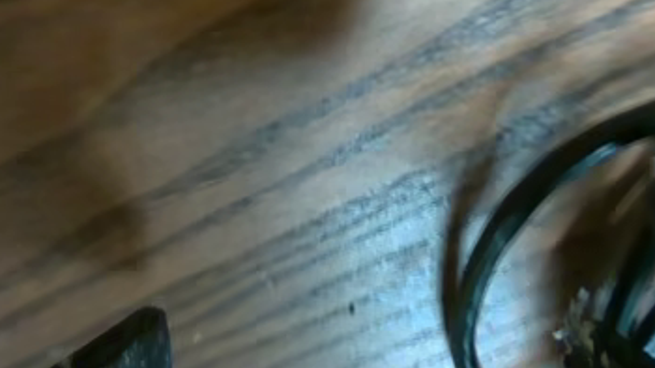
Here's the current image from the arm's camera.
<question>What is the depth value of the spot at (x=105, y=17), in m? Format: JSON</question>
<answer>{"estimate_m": 0.087}</answer>
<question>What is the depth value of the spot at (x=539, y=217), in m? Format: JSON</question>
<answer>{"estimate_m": 0.109}</answer>
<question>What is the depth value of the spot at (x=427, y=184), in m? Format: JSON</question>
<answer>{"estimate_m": 0.104}</answer>
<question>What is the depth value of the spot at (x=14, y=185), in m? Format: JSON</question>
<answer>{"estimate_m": 0.100}</answer>
